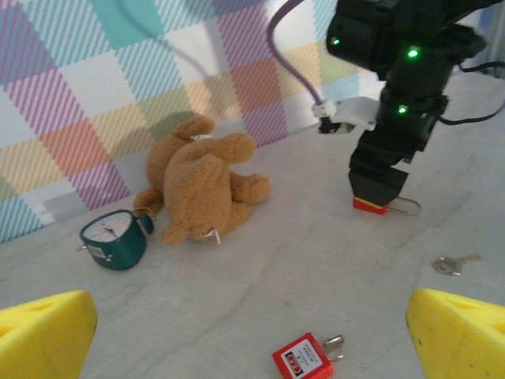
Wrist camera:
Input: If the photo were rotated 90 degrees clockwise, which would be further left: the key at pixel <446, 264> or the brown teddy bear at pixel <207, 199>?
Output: the key
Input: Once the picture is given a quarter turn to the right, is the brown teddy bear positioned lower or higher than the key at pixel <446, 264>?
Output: higher
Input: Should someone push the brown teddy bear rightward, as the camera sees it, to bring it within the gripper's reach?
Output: yes
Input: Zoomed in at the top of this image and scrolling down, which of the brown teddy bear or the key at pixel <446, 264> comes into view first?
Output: the brown teddy bear
